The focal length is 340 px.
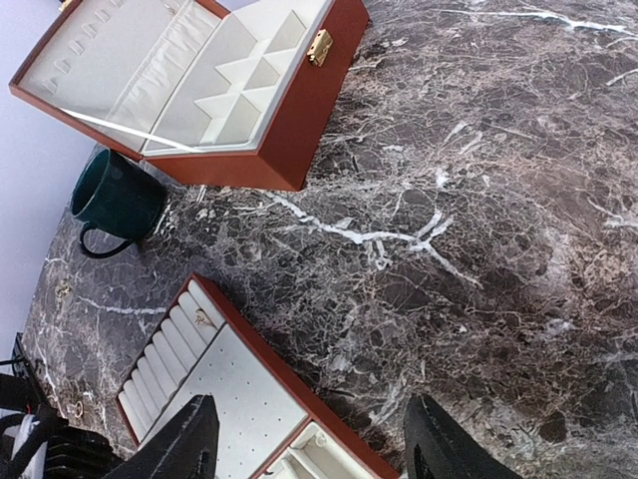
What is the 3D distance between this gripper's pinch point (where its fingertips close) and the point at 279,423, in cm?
10.7

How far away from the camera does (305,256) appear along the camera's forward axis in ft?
0.809

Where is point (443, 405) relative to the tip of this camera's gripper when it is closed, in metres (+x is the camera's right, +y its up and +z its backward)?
(0.073, -0.039, -0.070)

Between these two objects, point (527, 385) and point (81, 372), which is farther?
point (81, 372)

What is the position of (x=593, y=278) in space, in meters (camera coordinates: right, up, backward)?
(0.159, -0.022, -0.145)

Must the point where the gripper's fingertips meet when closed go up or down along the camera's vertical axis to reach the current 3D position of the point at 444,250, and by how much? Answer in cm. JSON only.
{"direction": "up", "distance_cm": 4.5}

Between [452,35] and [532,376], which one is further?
[452,35]

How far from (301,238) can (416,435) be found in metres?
0.183

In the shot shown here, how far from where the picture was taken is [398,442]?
16.7 cm

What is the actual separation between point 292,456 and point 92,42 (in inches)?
16.82

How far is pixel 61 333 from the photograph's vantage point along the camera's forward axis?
415mm

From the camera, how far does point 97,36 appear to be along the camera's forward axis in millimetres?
282

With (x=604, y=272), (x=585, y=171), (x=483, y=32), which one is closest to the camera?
(x=604, y=272)

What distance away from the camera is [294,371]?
0.216 meters

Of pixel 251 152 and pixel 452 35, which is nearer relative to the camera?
pixel 251 152

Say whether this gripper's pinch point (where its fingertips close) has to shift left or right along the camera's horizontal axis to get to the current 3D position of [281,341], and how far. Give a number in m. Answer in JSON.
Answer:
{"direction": "left", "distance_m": 0.020}

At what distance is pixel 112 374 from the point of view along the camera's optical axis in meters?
0.314

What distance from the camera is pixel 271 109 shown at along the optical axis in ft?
0.773

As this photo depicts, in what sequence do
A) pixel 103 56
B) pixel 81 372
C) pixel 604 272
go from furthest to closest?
pixel 81 372 → pixel 103 56 → pixel 604 272

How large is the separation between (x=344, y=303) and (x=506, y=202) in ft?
0.403

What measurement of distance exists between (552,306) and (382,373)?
10.6 centimetres

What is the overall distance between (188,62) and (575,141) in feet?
1.311

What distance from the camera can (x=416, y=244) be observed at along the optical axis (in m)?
0.208

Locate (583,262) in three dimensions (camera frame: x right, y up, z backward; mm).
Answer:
(155, -13, -151)

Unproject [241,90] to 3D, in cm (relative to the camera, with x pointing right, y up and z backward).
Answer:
(-6.6, 14.6, -30.8)

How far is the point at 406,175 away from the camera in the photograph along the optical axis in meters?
0.231

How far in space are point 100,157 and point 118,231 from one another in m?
0.095
